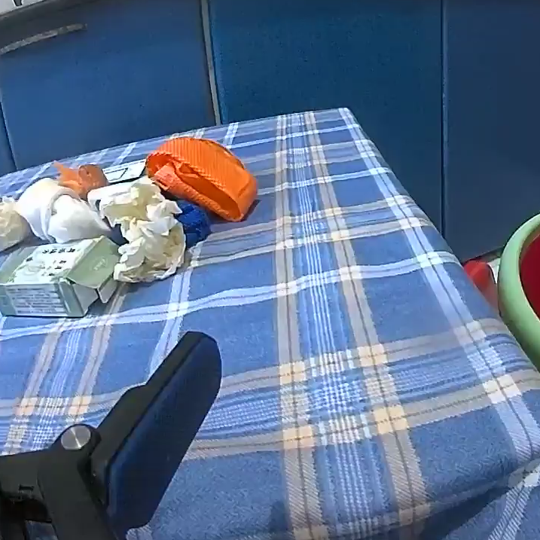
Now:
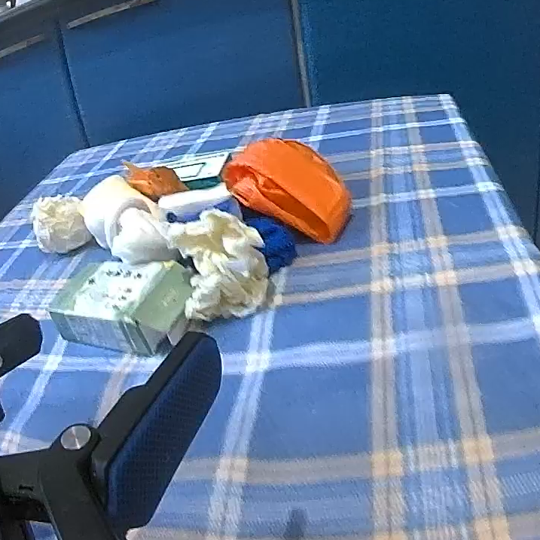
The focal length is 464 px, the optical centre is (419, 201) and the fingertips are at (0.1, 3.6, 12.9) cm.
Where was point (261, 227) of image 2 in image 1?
[179, 204]
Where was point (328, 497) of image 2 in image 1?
[240, 403]
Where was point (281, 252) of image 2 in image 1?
[196, 227]
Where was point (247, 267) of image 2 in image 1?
[167, 227]
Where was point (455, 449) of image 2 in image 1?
[351, 355]
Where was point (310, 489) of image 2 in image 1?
[224, 399]
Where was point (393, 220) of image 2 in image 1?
[295, 200]
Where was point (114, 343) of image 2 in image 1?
[50, 309]
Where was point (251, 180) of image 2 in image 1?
[170, 167]
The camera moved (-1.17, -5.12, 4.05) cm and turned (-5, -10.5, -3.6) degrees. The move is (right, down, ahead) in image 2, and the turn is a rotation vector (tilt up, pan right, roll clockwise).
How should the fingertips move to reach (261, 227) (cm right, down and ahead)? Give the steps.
Match in image 1: (179, 204)
Lens distortion: significant, but it mostly cancels in the depth
Without the rotation = (179, 204) rotated by (5, 10.5, 3.6) degrees = (279, 153)
Disparity in y = 153 - 227 = -74 px
Pixels from centre = 153 - 201 = -48 px
Depth = (focal length * move down - pixels from centre * move ahead) / disparity = (464 * (-5.12) - (-48) * 4.05) / (-74) = (-2375.68 - (-194.4)) / (-74) = -2181.28 / (-74) = 29.5 cm
Right of the camera ~ -10.5 cm
Down from the camera ~ 1.7 cm
From the fingertips = (right, down, depth) - fingertips = (-10.5, 1.7, 29.5) - (0.1, 3.6, 12.9) = (-10.6, -1.9, 16.6) cm
Is that point where the fingertips would close? no
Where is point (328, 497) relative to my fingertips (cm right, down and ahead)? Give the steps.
Match in image 1: (240, 403)
Lens distortion: too large to triangulate
Estimated depth ~ 15.7 cm
Right of the camera ~ -3.7 cm
Down from the camera ~ 11.9 cm
From the fingertips = (right, down, depth) - fingertips = (-3.7, 11.9, 15.7) - (0.1, 3.6, 12.9) = (-3.8, 8.3, 2.8) cm
Is that point where the fingertips would close? no
